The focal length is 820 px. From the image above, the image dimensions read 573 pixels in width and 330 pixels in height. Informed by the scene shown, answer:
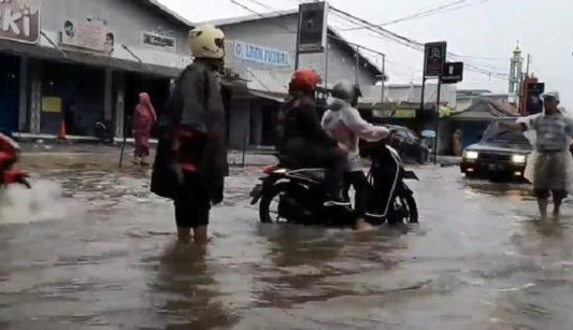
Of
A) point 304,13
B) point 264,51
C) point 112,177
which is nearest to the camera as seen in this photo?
point 112,177

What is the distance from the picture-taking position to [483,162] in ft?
62.0

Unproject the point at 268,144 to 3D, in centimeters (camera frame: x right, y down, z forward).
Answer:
(-87, -98, 3907)

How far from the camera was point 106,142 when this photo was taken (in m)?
28.6

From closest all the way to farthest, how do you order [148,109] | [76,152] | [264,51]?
[148,109] < [76,152] < [264,51]

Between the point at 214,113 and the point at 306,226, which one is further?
the point at 306,226

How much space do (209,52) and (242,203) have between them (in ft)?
14.8

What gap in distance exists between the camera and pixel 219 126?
568 centimetres

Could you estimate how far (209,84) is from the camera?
18.6 ft

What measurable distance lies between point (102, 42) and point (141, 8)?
352 centimetres

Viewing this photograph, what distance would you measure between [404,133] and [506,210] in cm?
1880

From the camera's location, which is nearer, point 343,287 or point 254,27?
point 343,287

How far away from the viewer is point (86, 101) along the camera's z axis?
1204 inches

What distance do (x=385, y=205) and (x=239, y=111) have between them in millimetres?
30513

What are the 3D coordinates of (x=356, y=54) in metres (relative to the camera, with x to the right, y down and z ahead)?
(3.90, -6.18, 45.70)

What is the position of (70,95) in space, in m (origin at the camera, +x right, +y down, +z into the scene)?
(-7.90, -2.56, 29.93)

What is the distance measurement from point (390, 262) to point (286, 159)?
214 cm

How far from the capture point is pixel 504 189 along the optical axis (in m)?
16.0

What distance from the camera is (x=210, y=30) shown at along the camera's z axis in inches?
231

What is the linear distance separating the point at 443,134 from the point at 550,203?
3703 centimetres

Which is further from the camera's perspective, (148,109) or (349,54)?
(349,54)

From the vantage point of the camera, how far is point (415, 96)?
47.7m

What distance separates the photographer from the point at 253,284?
489 cm
